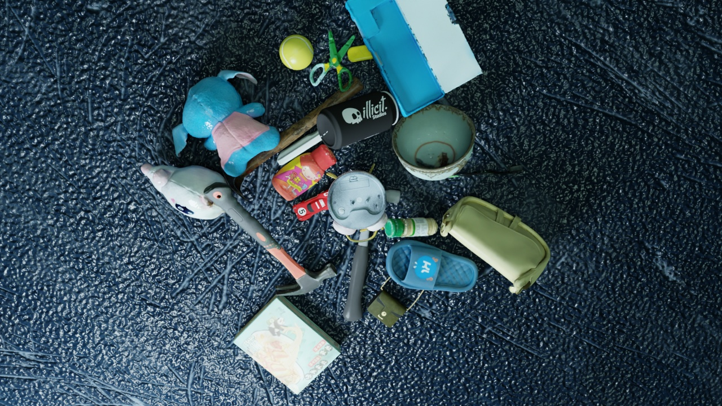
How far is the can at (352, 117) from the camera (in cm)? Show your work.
Opposite edges: (318, 133), (397, 103)
Physical span ≈ 16.2 cm
Apparent span = √((397 - 318)² + (133 - 103)²) = 85 px
Focal length ≈ 520 px
Depth = focal length × physical span / apparent span = 520 × 16.2 / 85 = 99.1 cm
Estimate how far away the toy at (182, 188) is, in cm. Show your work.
Opposite edges: (144, 175), (223, 178)
Physical span ≈ 15.7 cm
Apparent span = √((223 - 144)² + (178 - 175)²) = 79 px
Depth = focal length × physical span / apparent span = 520 × 15.7 / 79 = 103.3 cm
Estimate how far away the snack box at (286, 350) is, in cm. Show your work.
Opposite edges: (254, 315), (319, 373)
Physical span ≈ 19.5 cm
Apparent span = √((319 - 254)² + (373 - 315)²) = 87 px
Depth = focal length × physical span / apparent span = 520 × 19.5 / 87 = 116.6 cm
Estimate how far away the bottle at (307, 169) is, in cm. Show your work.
Opposite edges: (277, 192), (331, 151)
Physical span ≈ 13.8 cm
Apparent span = √((331 - 277)² + (192 - 151)²) = 68 px
Depth = focal length × physical span / apparent span = 520 × 13.8 / 68 = 105.5 cm
